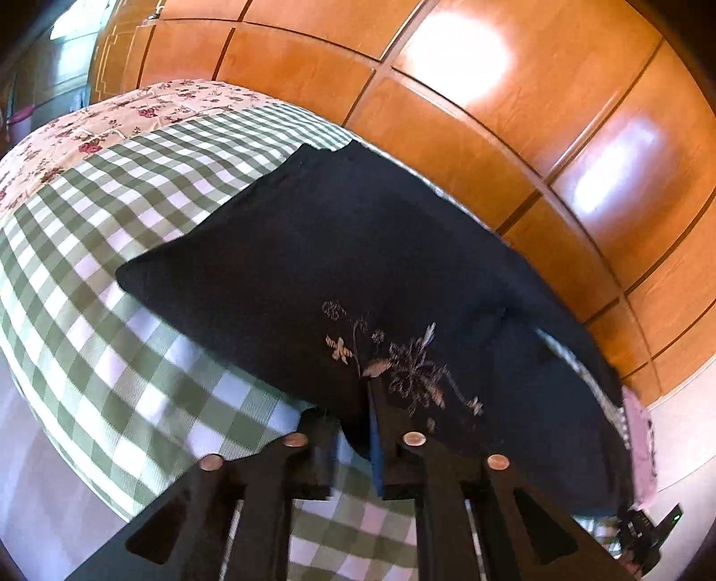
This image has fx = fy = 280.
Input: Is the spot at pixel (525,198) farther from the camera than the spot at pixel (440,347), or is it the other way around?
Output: The spot at pixel (525,198) is farther.
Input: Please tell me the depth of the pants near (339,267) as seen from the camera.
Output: The camera is 18.2cm from the pants near (339,267).
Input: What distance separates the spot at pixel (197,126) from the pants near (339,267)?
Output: About 27.2cm.
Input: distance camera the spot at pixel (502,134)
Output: The spot at pixel (502,134) sits about 39.4cm away.
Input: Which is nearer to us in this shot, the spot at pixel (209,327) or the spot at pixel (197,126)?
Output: The spot at pixel (209,327), I think.
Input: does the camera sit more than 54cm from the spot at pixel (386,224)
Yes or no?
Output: no
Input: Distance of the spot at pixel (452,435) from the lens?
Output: Depth: 15.1cm.
